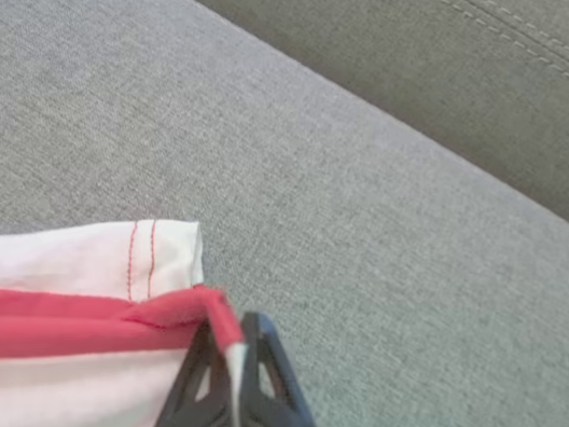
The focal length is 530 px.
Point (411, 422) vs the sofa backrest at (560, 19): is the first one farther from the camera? nope
